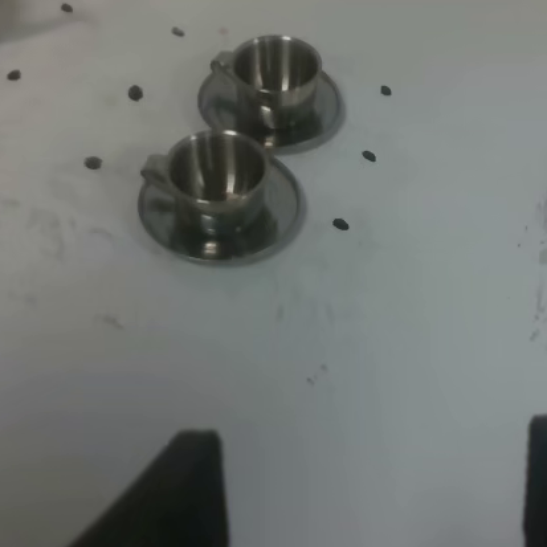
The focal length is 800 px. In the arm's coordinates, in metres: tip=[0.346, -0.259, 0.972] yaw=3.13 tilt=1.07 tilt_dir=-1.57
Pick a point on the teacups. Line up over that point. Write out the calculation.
Teacups: at (215, 172)
Spot straight below the gripper: below the image
Error right in the image ≈ -0.078 m
Error up in the image ≈ 0.281 m
Image right, in the arm's axes = (cos(yaw), sin(yaw)) = (cos(3.13), sin(3.13)) = (-1.000, 0.012)
Image up, in the arm's axes = (-sin(yaw), cos(yaw)) = (-0.012, -1.000)
Move = error right * image right + error up * image up = -0.078 * (-1.000, 0.012) + 0.281 * (-0.012, -1.000) = (0.075, -0.282) m
New position = tip + move = (0.346, -0.259) + (0.075, -0.282) = (0.421, -0.541) m
Distance to move = sqrt(0.075^2 + (-0.282)^2) = 0.292 m
Lined up before moving (within 0.02 m)? 0.292 >= 0.02, so no
